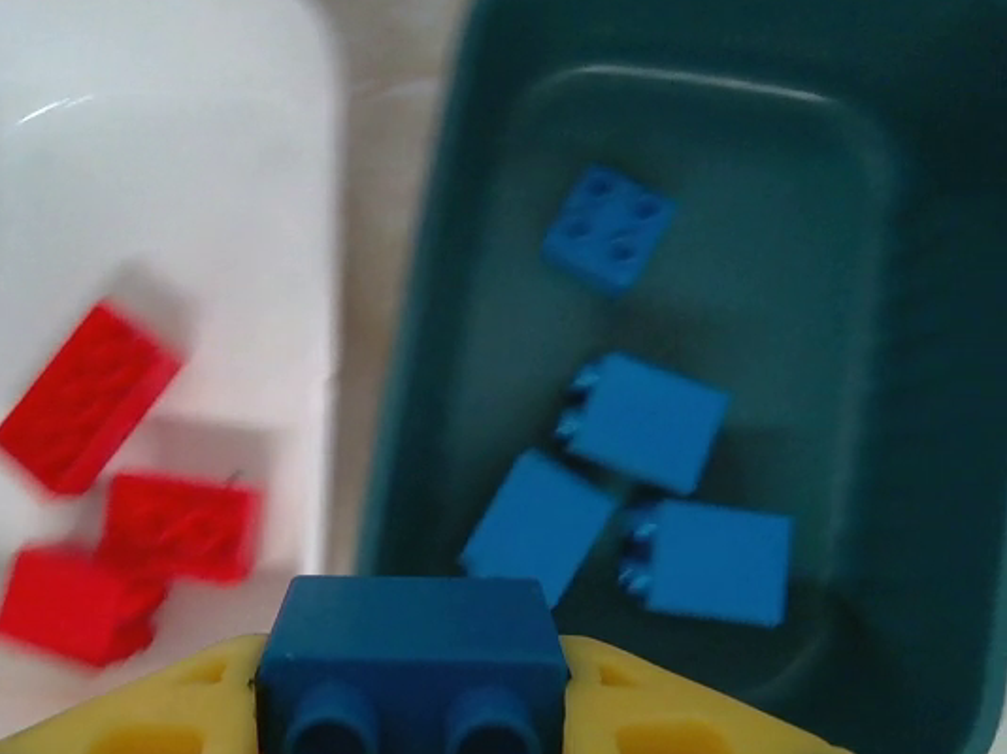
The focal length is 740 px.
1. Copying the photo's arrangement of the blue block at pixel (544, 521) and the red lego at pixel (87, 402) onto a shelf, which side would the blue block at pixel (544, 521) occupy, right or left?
right
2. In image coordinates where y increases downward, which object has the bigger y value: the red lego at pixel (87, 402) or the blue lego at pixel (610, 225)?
the red lego
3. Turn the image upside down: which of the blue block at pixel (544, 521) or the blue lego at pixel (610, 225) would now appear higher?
the blue block
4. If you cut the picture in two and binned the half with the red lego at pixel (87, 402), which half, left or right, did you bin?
left
